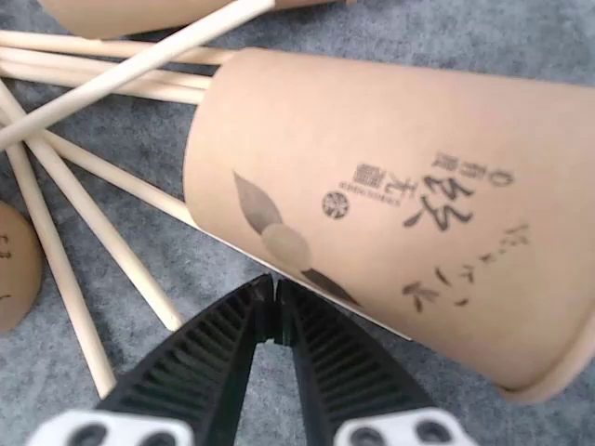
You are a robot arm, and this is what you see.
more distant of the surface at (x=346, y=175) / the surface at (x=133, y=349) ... The surface at (x=133, y=349).
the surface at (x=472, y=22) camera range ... 14.0 cm.
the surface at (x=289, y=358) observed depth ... 13.5 cm.
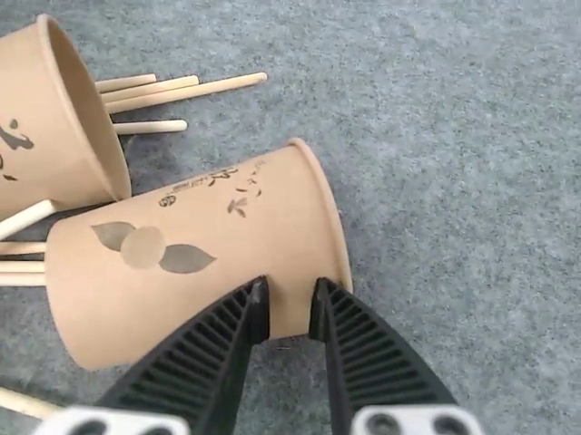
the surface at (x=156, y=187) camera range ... 21.1 cm.
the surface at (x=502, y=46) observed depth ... 29.1 cm.
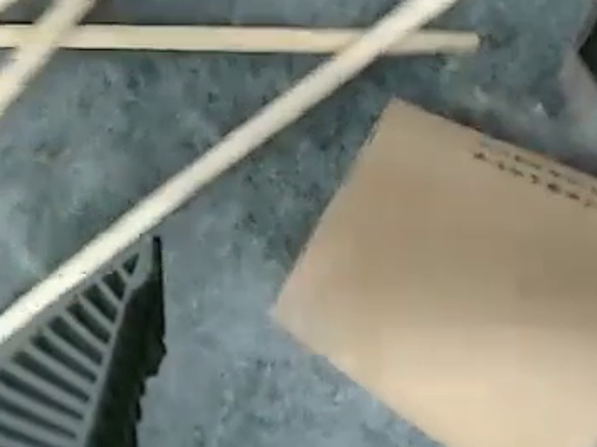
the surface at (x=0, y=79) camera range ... 15.7 cm.
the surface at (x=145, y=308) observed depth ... 11.8 cm.
